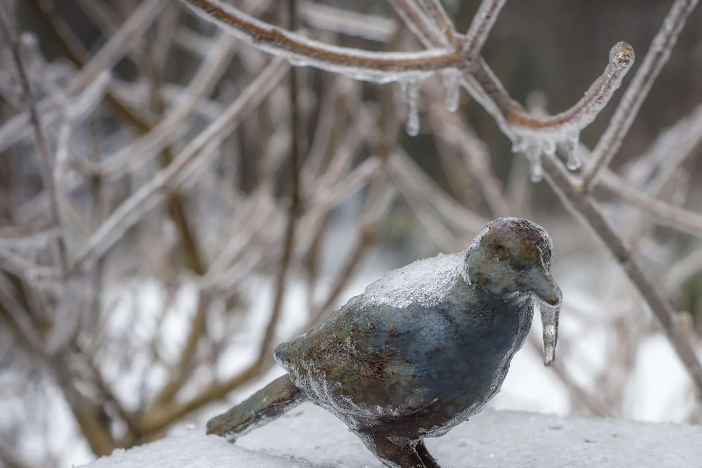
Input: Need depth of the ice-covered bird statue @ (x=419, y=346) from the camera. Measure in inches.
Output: 22.7 inches
